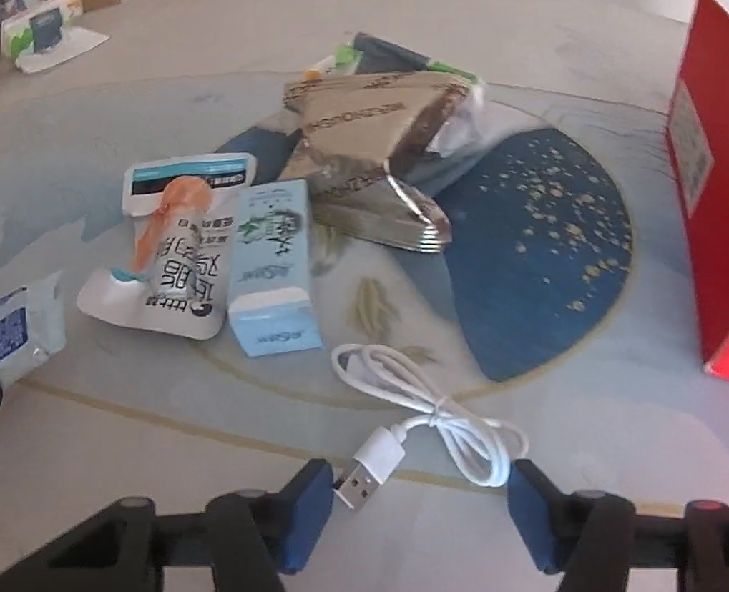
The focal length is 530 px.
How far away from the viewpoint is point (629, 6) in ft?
3.29

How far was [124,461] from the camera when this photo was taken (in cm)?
18.0

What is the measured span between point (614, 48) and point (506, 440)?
40.5cm

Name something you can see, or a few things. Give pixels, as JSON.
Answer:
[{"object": "white USB cable", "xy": [435, 416]}]

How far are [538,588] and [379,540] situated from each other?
5.2 centimetres

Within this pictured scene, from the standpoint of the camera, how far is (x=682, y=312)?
0.20 metres

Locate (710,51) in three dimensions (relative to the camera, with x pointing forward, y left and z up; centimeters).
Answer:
(21.6, -17.7, 13.6)

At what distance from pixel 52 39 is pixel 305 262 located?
608 millimetres

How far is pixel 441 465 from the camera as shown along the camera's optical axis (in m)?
0.17

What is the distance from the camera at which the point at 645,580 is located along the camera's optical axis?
0.13 m

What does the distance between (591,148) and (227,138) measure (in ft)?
0.75

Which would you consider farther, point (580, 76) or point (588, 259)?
point (580, 76)

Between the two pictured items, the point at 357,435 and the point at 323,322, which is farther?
the point at 323,322

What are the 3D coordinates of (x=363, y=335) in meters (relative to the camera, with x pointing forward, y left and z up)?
(0.210, 0.000, -0.016)

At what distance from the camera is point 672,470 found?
0.16 metres

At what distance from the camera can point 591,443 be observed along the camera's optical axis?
6.64 inches

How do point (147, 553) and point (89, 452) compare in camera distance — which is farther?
point (89, 452)

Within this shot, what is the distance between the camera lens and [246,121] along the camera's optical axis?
1.116 feet
